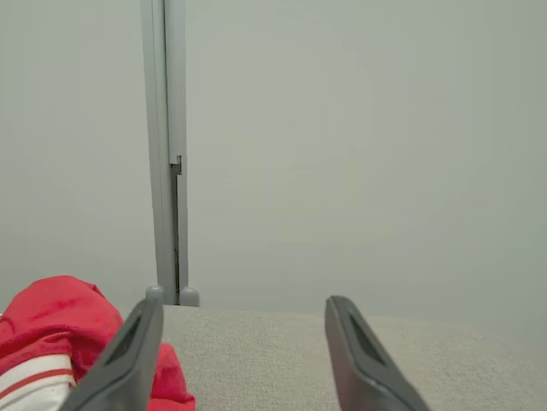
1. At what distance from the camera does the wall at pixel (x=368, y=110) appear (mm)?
~756 mm
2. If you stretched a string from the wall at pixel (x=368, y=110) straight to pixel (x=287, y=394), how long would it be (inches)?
~22.1 in
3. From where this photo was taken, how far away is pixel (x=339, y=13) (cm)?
~72.4 cm
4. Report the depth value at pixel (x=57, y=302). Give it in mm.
~251 mm
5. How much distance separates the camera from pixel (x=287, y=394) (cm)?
~31.6 cm
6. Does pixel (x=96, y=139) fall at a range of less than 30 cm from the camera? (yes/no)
no
